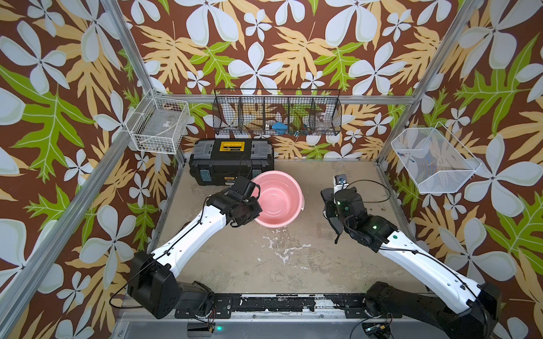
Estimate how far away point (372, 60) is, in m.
0.835
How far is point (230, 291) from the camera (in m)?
0.797
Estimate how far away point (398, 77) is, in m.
0.894
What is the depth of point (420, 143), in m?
0.943
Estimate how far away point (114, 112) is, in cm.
72.5
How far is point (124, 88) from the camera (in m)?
0.780
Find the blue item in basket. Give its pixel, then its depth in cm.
(280, 128), 96.2 cm
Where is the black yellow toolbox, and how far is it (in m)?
(215, 162), 0.983 m
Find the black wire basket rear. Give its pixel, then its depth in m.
(246, 110), 0.987 m
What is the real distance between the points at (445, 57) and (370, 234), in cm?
80.0
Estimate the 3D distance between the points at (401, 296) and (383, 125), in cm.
82.6
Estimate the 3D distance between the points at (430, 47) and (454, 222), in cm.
67.6
